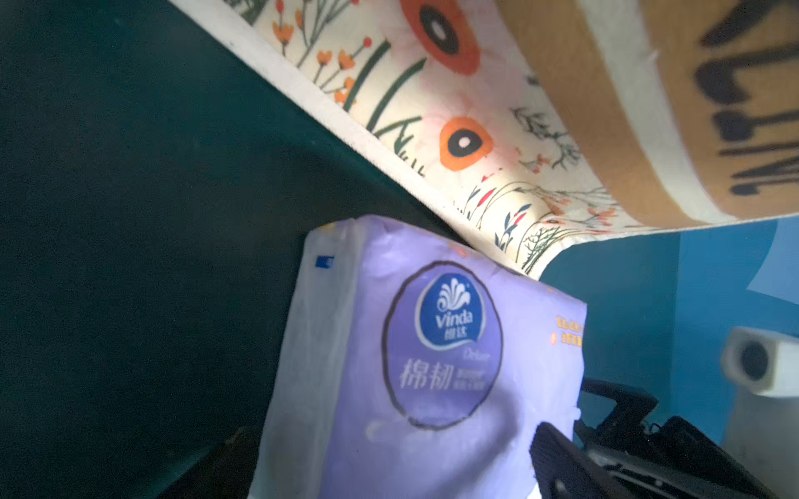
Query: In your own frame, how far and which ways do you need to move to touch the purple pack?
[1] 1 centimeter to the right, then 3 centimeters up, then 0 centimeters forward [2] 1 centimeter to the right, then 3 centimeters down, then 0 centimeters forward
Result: [1]
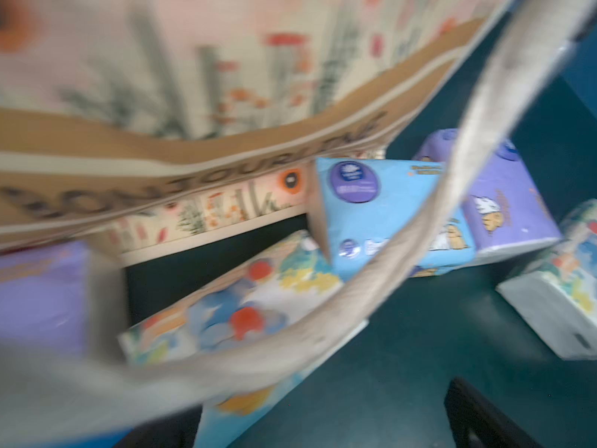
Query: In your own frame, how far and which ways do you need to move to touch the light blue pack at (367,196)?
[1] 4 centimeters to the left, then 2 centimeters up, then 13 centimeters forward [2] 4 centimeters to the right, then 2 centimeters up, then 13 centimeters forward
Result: [2]
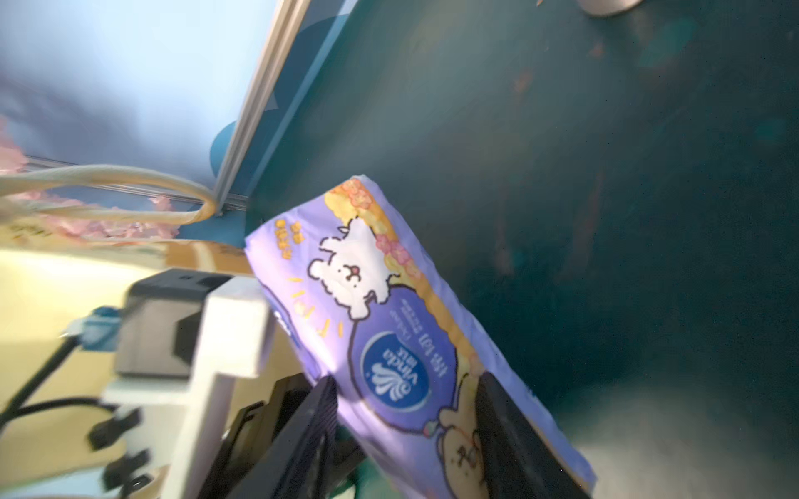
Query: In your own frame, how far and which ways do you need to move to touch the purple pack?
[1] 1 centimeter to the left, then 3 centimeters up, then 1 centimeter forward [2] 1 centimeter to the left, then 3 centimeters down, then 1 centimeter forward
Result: [1]
